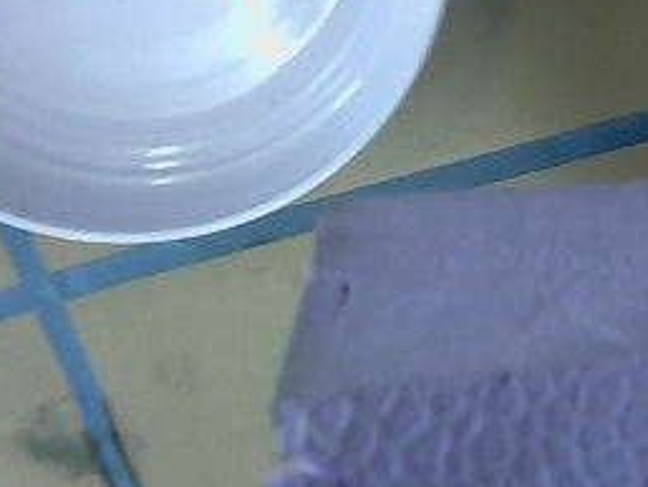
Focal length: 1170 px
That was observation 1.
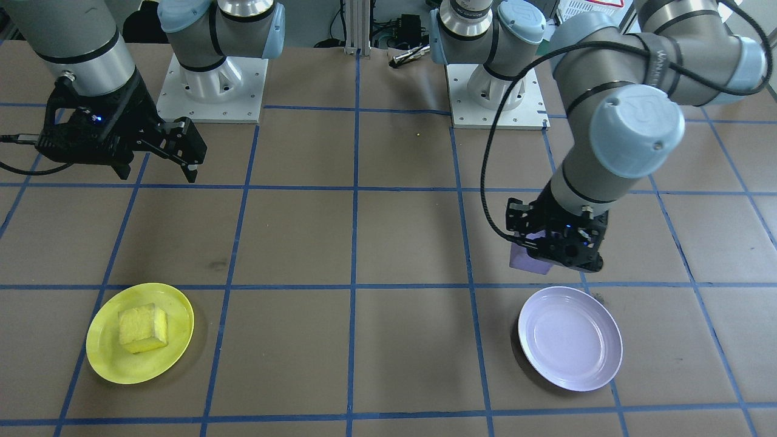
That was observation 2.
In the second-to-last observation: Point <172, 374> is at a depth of 40 cm.
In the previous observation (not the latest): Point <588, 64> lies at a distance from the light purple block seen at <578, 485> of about 23 cm.
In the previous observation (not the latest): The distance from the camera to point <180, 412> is 41 cm.
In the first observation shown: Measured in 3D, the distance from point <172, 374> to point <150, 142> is 8 cm.
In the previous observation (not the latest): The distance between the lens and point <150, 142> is 36 cm.
